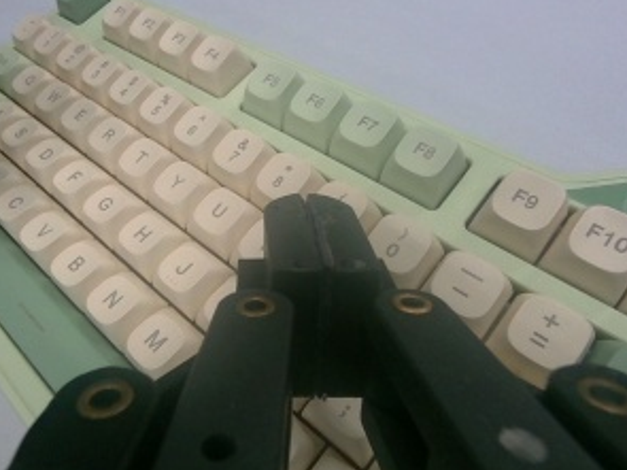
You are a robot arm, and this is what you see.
Pixel [268, 20] sits 9.4 inches from the camera.
The estimated depth of pixel [564, 66] from the camera is 7.8 inches.
Taking depth into account, pixel [296, 303] and pixel [181, 132] are 3.6 inches apart.
When pixel [71, 298] and pixel [296, 303] are compared by distance to the camera, the closer is pixel [296, 303].
The picture puts pixel [75, 20] at a depth of 7.9 inches.
